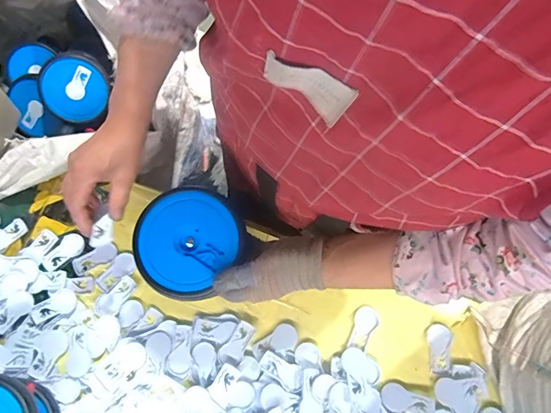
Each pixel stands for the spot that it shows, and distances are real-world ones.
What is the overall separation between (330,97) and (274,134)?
0.252 ft

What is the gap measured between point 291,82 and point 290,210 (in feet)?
0.720

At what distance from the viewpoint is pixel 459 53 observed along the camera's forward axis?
0.191 metres

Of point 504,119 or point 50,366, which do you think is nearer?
point 504,119

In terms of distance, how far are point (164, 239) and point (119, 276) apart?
148 millimetres

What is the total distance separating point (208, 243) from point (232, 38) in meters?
0.255

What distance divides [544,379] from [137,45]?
0.561 m

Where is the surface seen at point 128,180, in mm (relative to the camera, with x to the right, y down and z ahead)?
(-171, -30, 445)

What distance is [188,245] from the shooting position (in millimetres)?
466

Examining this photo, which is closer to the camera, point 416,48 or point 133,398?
point 416,48

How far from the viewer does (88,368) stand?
50.8 cm

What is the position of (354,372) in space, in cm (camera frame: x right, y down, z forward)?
(10.4, 21.9, 52.5)

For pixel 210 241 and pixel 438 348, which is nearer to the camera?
pixel 210 241

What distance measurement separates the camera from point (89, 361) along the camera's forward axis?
1.680 feet

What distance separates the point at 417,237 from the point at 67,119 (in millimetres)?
677

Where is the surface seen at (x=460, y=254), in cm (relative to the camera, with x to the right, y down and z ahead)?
(16.4, 4.3, 36.0)

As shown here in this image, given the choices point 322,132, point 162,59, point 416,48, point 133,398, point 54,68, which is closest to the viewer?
point 416,48

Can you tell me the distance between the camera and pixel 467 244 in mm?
362

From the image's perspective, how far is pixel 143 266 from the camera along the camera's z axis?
45.0cm

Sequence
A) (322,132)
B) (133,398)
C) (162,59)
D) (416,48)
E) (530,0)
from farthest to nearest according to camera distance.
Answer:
(133,398) → (162,59) → (322,132) → (416,48) → (530,0)

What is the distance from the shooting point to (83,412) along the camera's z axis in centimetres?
49.6

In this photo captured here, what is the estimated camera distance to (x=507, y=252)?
1.121 ft

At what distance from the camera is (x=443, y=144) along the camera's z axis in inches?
9.09
